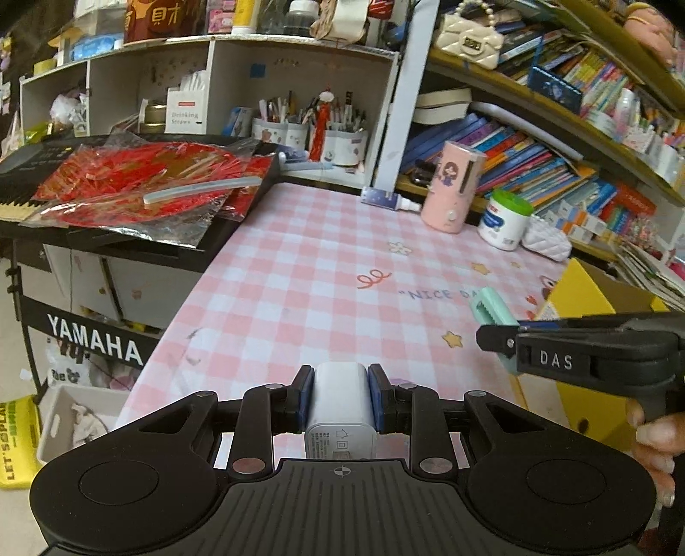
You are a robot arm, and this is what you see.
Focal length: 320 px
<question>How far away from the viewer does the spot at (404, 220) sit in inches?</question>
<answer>23.1</answer>
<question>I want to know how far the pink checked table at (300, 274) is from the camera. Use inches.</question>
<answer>15.4</answer>
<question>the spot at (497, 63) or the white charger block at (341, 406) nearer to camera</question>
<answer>white charger block at (341, 406)</answer>
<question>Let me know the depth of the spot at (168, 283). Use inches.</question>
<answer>35.9</answer>
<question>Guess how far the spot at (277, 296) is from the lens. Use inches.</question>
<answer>13.9</answer>
